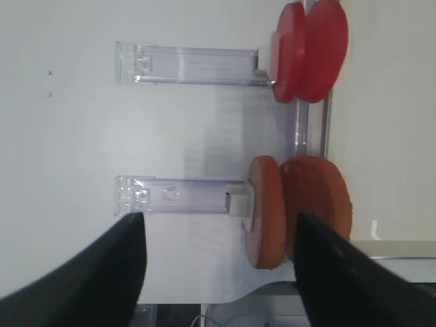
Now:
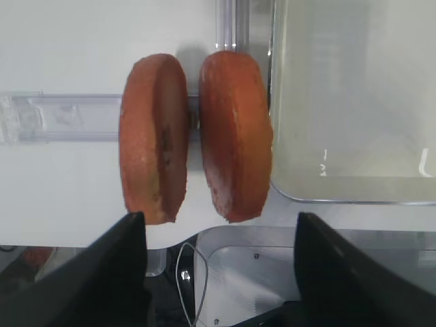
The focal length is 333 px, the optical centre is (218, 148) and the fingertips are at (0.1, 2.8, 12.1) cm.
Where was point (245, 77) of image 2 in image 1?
[333, 172]
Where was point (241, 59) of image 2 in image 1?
[325, 161]
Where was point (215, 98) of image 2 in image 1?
[305, 184]
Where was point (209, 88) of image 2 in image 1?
[295, 178]
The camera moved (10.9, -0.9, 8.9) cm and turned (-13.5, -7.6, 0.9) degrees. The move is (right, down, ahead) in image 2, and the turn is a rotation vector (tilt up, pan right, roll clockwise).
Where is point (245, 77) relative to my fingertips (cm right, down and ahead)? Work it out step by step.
Same point in image 1: (333, 172)
Lens distortion: small
Corrected for the turn = (333, 172) rotated by (13.5, 7.6, -0.9) degrees = (387, 90)
Shift in x = 387 - 245 = 142 px
Pixels from centre = 387 - 218 = 169 px
Depth = (focal length * move right - pixels from centre * move ahead) / shift = (333 * 10.9 - 169 * 8.9) / 142 = (3629.7 - 1504.1) / 142 = 2125.6 / 142 = 15.0 cm
Right of the camera = (x - centre x) * depth / focal length = (245 - 218) * 15.0 / 333 = 1.2 cm
Down from the camera = (y - centre y) * depth / focal length = (77 - 148) * 15.0 / 333 = -3.2 cm
Offset = (right, down, depth) - fingertips = (1.2, -3.2, 15.0) - (0.1, 2.8, 12.1) = (1.1, -6.0, 2.9) cm
If I closed now, would that point be between the fingertips? no
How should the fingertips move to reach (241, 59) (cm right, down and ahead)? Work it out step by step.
Same point in image 1: (325, 161)
Lens distortion: small
Corrected for the turn = (325, 161) rotated by (13.5, 7.6, -0.9) degrees = (379, 78)
Shift in x = 379 - 241 = 138 px
Pixels from centre = 379 - 218 = 161 px
Depth = (focal length * move right - pixels from centre * move ahead) / shift = (333 * 10.9 - 161 * 8.9) / 138 = (3629.7 - 1432.9) / 138 = 2196.8 / 138 = 15.9 cm
Right of the camera = (x - centre x) * depth / focal length = (241 - 218) * 15.9 / 333 = 1.1 cm
Down from the camera = (y - centre y) * depth / focal length = (59 - 148) * 15.9 / 333 = -4.2 cm
Offset = (right, down, depth) - fingertips = (1.1, -4.2, 15.9) - (0.1, 2.8, 12.1) = (1.0, -7.0, 3.8) cm
If I closed now, would that point be between the fingertips? no
